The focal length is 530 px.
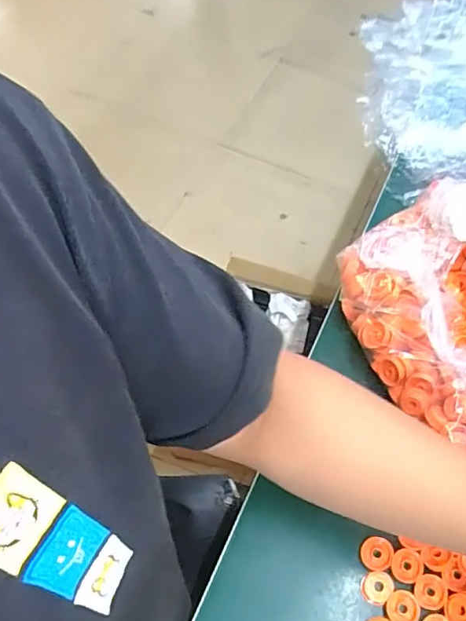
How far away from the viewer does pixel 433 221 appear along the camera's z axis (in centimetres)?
49.0

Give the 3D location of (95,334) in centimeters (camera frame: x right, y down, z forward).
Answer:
(-5.7, 1.2, 24.3)

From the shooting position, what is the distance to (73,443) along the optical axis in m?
0.241

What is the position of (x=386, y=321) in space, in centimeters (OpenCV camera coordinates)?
(13.5, 1.0, 45.2)

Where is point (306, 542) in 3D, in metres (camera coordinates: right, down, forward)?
(0.058, 0.186, 0.397)

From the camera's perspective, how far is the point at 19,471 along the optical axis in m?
0.221

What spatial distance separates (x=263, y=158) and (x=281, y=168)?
74 mm

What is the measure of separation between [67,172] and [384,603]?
348 mm

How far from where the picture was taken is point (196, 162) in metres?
1.919

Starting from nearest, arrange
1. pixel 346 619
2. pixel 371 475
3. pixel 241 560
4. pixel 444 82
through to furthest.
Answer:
1. pixel 371 475
2. pixel 346 619
3. pixel 241 560
4. pixel 444 82

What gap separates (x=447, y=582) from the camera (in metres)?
0.362

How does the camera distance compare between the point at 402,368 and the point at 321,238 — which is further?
the point at 321,238

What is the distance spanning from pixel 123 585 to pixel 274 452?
116 millimetres

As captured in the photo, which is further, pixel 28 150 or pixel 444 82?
pixel 444 82

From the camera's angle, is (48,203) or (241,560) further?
(241,560)

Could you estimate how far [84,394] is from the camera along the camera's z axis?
9.50 inches

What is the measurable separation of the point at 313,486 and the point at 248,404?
0.075 metres

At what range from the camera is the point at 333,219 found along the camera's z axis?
158.4 centimetres

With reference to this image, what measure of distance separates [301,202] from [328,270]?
0.771ft

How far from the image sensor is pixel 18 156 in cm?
22.3

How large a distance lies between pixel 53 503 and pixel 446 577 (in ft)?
0.978

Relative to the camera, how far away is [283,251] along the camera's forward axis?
1636 mm

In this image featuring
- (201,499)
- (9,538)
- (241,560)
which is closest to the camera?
(9,538)
